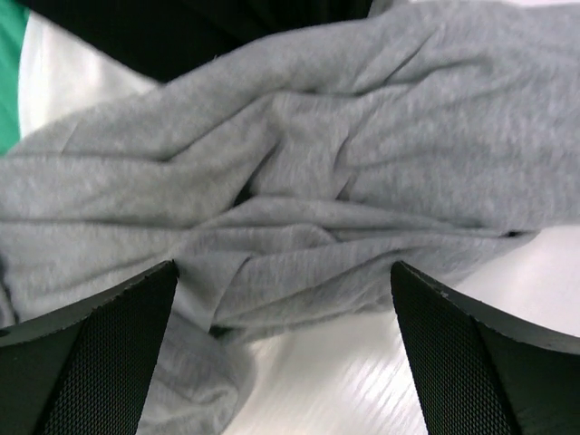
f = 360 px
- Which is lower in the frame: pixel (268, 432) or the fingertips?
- Pixel (268, 432) is lower in the frame.
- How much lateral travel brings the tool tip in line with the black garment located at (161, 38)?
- The arm's lateral step to align the jaws with the black garment located at (161, 38) is 0.047 m left.
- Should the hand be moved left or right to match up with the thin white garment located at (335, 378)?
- The side of the gripper that the thin white garment located at (335, 378) is on is the right.
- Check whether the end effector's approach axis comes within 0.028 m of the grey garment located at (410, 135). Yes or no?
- No
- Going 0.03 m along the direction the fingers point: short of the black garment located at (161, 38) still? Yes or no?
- Yes
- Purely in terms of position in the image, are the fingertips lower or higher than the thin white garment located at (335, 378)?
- In the image, the fingertips appear higher than the thin white garment located at (335, 378).
